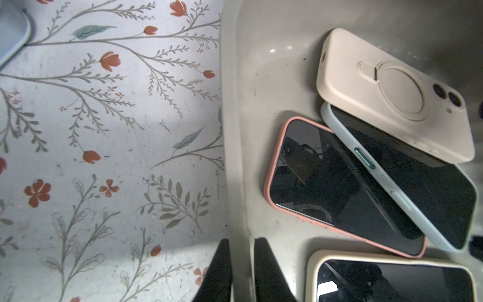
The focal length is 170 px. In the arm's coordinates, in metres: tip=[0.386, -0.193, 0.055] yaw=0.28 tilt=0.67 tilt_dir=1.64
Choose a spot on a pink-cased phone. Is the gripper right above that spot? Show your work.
Pink-cased phone: pixel (270, 173)
Spot straight below the gripper: (241, 246)
Gap right in the image ≈ 0.027 m
Gap up in the image ≈ 0.040 m
Image right, in the arm's axes = (cos(yaw), sin(yaw)) = (cos(0.28), sin(0.28)) = (0.961, 0.276)
Image up, in the arm's axes = (-sin(yaw), cos(yaw)) = (-0.276, 0.961)
Move = gap right · image right + gap up · image up = 0.027 · (0.961, 0.276) + 0.040 · (-0.276, 0.961) = (0.015, 0.046) m
Goal = tip + move = (0.386, -0.193) + (0.015, 0.046) = (0.401, -0.147) m
Distance to move = √(0.015² + 0.046²) = 0.048 m
Lined up (within 0.02 m)? 0.048 ≥ 0.02, so no
